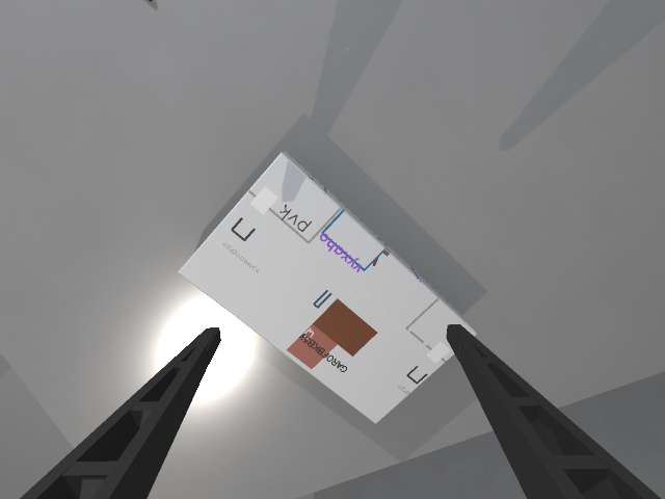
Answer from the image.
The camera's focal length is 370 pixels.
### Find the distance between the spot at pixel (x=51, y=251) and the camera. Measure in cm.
21.9 cm

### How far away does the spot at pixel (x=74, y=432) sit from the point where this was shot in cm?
25.6 cm

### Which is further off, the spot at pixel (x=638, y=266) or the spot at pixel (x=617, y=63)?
the spot at pixel (x=638, y=266)

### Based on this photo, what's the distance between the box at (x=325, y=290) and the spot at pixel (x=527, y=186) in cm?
13.5 cm

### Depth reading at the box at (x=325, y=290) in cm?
20.5 cm

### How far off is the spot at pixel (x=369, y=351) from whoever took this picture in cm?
21.8 cm

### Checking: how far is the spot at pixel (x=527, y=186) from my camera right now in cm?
21.9 cm

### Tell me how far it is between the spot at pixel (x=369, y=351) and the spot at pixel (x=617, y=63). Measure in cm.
21.2 cm

